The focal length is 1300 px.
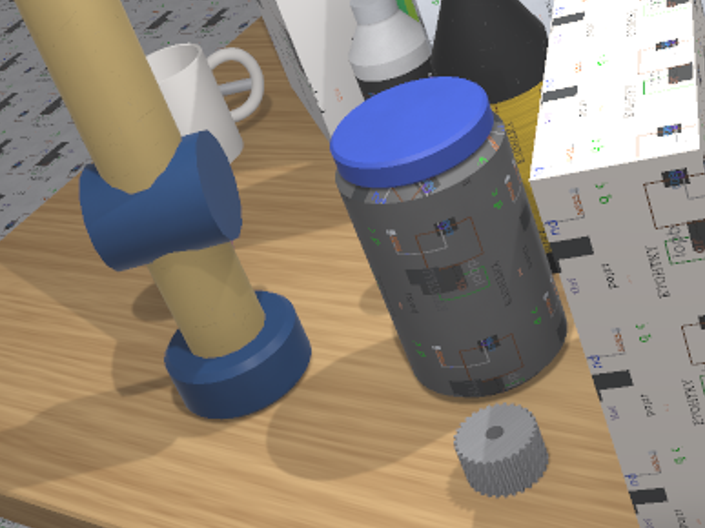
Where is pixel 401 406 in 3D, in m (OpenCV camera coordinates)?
(0.027, 0.077, 0.705)

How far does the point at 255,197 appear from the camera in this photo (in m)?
0.955

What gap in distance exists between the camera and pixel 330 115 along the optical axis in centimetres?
94.2

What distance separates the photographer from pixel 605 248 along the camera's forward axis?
0.475 metres

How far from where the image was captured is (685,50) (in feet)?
1.641

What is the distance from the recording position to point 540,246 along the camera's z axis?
0.669 metres

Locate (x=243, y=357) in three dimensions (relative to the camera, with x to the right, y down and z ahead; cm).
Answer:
(-6.1, 5.2, 73.0)

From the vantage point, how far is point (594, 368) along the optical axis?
0.510 m

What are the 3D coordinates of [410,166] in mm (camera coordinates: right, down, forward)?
(27, -46, 607)

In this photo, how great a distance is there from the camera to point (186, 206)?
0.676m

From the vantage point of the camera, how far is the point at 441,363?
675 millimetres

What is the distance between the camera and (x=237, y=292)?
2.388ft
